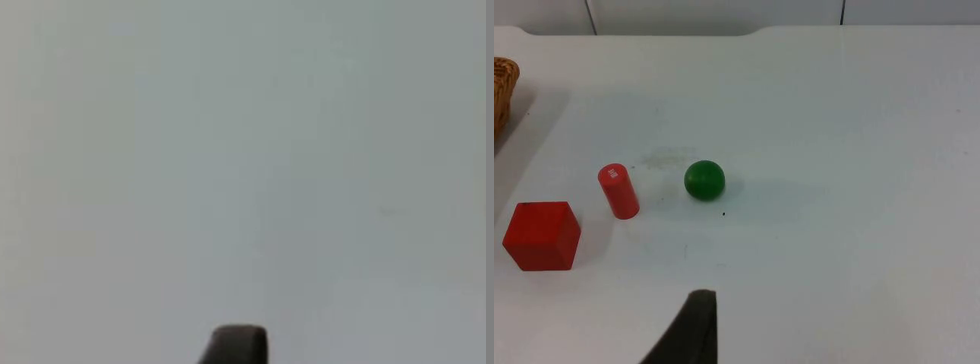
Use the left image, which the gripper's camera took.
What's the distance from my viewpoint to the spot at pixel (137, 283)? 45.9 centimetres
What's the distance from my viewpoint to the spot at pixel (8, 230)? 47.8 centimetres
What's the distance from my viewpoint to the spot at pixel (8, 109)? 51.2 centimetres
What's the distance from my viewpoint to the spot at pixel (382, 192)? 47.2 centimetres
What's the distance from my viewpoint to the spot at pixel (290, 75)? 51.0 centimetres
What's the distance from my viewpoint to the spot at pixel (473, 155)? 47.8 centimetres
